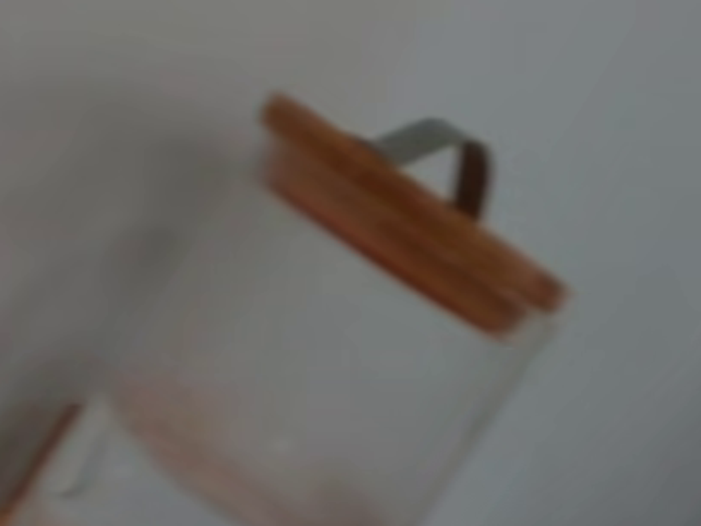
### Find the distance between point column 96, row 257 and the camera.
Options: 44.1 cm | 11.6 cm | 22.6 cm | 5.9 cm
44.1 cm

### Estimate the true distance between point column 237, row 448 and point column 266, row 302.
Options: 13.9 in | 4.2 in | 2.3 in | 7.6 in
2.3 in

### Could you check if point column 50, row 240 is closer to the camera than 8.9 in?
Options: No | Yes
No

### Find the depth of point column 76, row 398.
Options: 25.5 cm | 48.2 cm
48.2 cm

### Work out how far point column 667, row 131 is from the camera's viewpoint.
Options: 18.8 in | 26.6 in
26.6 in

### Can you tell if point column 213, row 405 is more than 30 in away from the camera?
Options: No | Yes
No

